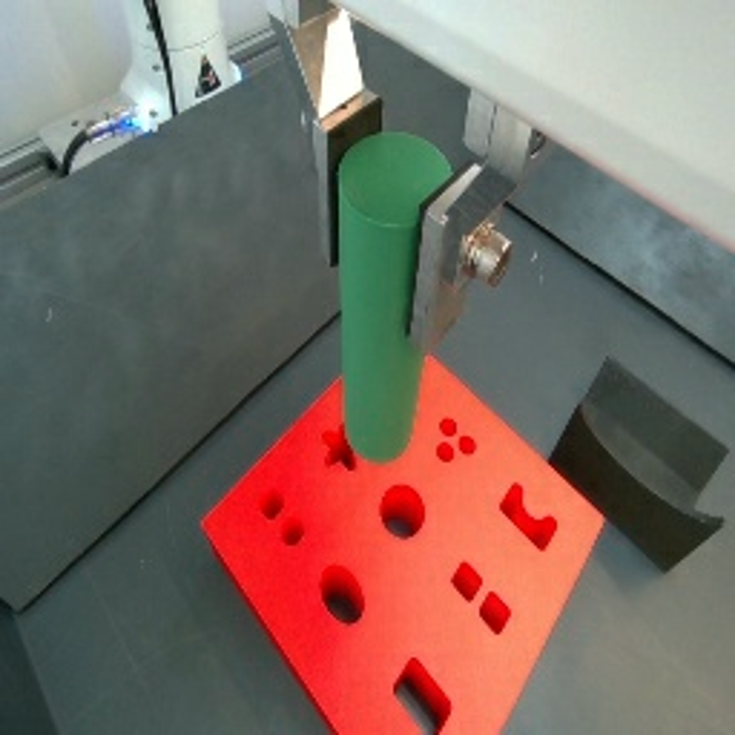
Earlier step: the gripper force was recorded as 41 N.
What's the distance from my viewpoint to the surface at (475,610)?
0.323m.

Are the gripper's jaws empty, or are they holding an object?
Holding an object

How far is the red block @ (403,561) from where the picture was taken?
0.339m.

Say how far the green peg @ (383,302) is from the red block @ (403,561).
0.238m.

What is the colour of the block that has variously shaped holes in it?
The block with the holes is red.

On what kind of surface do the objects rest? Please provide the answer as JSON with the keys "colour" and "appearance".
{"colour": "dark grey", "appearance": "flat and smooth"}

Depth reading at the surface at (262,116)?
0.451m.

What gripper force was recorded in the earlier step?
41 N

